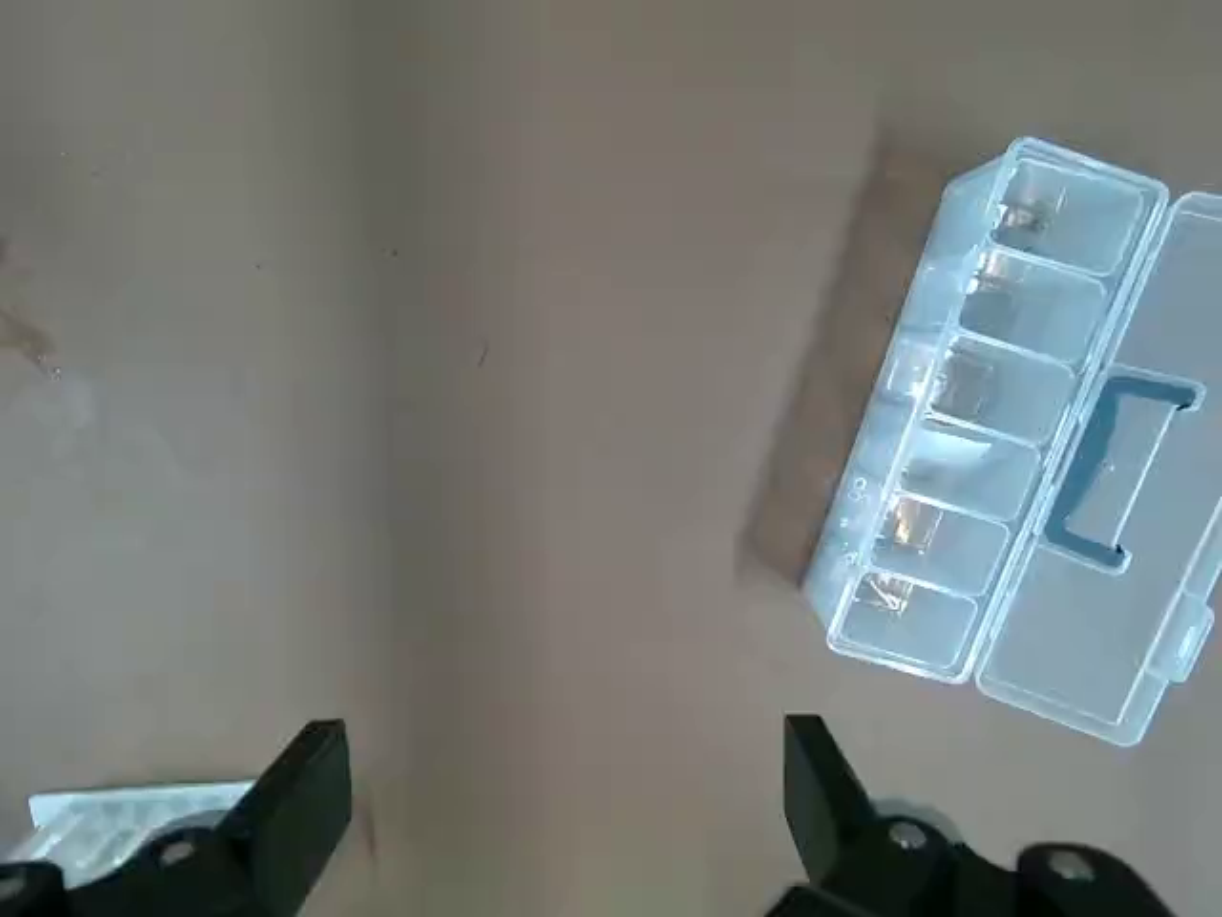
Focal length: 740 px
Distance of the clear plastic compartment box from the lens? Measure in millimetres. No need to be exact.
about 501 mm
